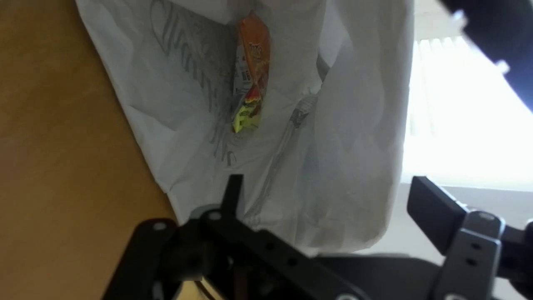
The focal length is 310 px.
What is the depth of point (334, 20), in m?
0.426
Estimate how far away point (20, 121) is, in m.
0.177
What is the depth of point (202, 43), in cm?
32.6
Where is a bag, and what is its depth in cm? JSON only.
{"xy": [317, 161], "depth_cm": 34.7}
